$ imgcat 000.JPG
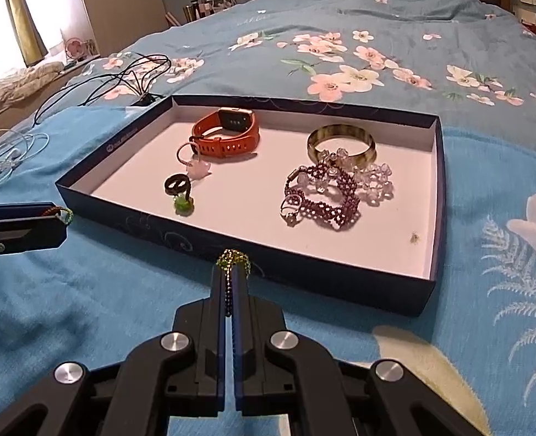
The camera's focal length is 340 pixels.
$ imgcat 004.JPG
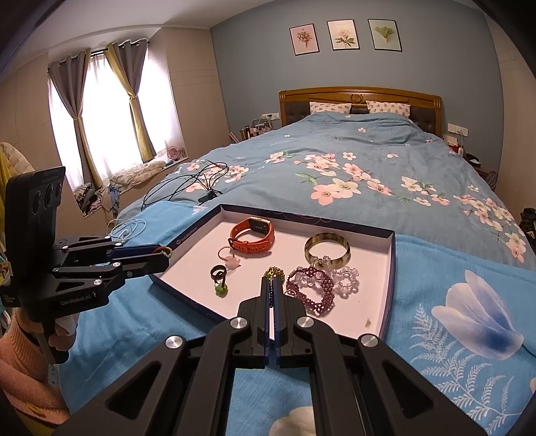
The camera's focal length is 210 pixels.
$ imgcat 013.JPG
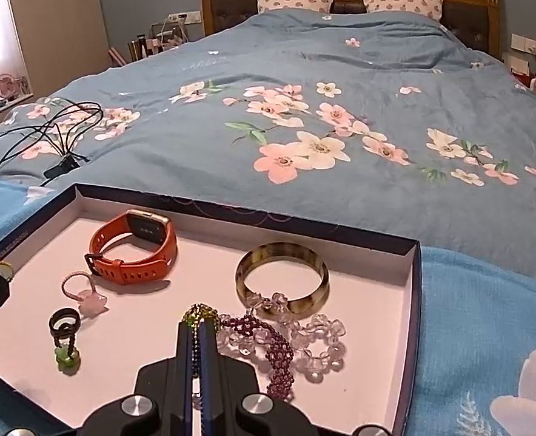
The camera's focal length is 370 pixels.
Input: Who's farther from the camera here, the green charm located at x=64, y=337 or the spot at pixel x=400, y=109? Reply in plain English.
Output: Of the green charm located at x=64, y=337 and the spot at pixel x=400, y=109, the more remote from the camera is the spot at pixel x=400, y=109.
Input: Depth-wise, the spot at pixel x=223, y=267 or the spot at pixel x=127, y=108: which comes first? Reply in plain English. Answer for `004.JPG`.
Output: Between the spot at pixel x=223, y=267 and the spot at pixel x=127, y=108, the one that comes first in depth is the spot at pixel x=223, y=267.
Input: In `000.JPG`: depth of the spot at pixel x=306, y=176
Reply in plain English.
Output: The distance from the camera to the spot at pixel x=306, y=176 is 0.257 meters.
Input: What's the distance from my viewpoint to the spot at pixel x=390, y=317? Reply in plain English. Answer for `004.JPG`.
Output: The picture puts the spot at pixel x=390, y=317 at a depth of 0.172 meters.
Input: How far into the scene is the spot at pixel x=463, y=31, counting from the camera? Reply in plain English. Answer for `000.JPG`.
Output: The depth of the spot at pixel x=463, y=31 is 0.902 meters.
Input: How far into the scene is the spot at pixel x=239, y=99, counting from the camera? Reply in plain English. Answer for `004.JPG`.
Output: Along the camera's viewing axis, the spot at pixel x=239, y=99 is 2.369 meters out.
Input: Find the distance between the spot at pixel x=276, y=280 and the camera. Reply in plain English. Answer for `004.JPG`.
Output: From where the picture was taken, the spot at pixel x=276, y=280 is about 0.114 meters away.
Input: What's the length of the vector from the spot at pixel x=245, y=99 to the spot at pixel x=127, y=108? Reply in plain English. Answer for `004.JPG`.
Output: The spot at pixel x=127, y=108 lies at a distance from the spot at pixel x=245, y=99 of about 1.562 meters.
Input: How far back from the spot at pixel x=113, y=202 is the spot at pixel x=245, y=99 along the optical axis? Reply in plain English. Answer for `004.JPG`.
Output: Depth-wise, the spot at pixel x=245, y=99 exceeds the spot at pixel x=113, y=202 by 0.702 meters.
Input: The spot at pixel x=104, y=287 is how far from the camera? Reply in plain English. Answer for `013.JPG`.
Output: The spot at pixel x=104, y=287 sits 0.242 meters from the camera.
